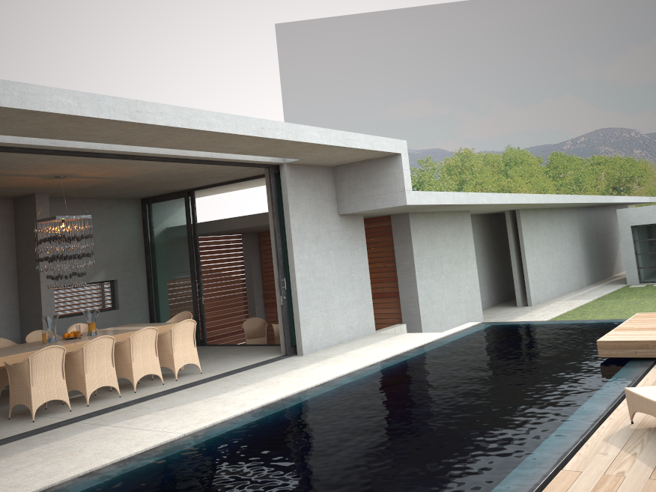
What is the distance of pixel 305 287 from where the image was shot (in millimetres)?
11520

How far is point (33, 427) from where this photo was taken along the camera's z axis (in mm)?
7946

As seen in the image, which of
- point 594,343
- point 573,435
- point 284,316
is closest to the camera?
point 573,435

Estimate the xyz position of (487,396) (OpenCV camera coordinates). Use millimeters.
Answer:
(1702, 1590, 7203)

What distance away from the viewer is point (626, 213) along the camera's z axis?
2412 centimetres

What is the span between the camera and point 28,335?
36.4ft

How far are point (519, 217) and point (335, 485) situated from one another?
1662 centimetres

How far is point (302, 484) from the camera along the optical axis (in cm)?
517

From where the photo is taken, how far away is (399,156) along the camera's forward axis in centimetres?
1163

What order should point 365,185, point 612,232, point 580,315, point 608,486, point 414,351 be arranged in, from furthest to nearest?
point 612,232
point 580,315
point 365,185
point 414,351
point 608,486

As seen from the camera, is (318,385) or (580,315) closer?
(318,385)

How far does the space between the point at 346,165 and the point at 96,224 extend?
5.47 meters

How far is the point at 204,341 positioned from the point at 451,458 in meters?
9.24

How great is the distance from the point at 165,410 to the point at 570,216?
20.0m

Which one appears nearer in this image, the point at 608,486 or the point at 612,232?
the point at 608,486

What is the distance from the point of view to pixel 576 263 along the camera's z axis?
2457 centimetres

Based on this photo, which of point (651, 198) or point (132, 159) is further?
point (651, 198)

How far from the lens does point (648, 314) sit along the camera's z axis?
10.1m

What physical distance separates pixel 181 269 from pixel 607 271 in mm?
20516

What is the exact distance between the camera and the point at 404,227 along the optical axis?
14.8 metres

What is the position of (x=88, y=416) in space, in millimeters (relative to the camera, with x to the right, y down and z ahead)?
(-2876, 2038, 8256)

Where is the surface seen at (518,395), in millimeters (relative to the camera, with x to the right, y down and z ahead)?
(1999, 1560, 7092)

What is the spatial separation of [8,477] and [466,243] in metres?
12.7
